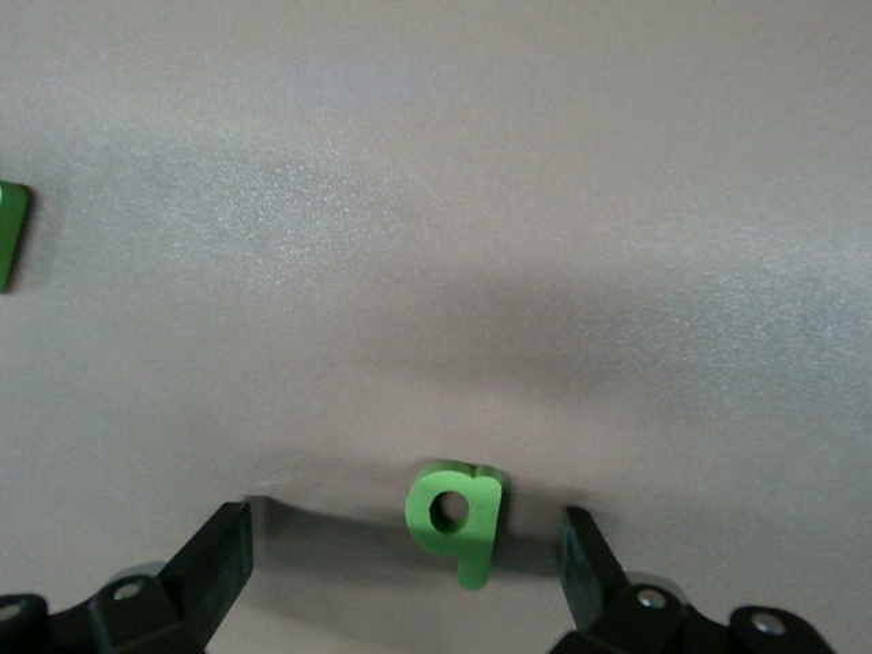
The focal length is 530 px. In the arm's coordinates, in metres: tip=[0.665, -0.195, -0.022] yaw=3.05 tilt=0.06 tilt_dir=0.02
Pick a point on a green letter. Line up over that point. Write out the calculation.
Green letter: pixel (465, 538)
Going straight down, the gripper lands at: (407, 532)
Gap right in the picture ~ 0.018 m
Gap up in the picture ~ 0.011 m
Picture right, in the arm's axes = (cos(yaw), sin(yaw)) = (cos(3.05), sin(3.05)) = (-0.996, 0.091)
Picture up, in the arm's axes = (-sin(yaw), cos(yaw)) = (-0.091, -0.996)
Move = gap right * picture right + gap up * picture up = 0.018 * (-0.996, 0.091) + 0.011 * (-0.091, -0.996) = (-0.019, -0.009) m
New position = tip + move = (0.665, -0.195) + (-0.019, -0.009) = (0.646, -0.204) m
Length of the move = sqrt((-0.019)**2 + (-0.009)**2) = 0.021 m
Already lined up (within 0.02 m)? 0.021 >= 0.02, so no
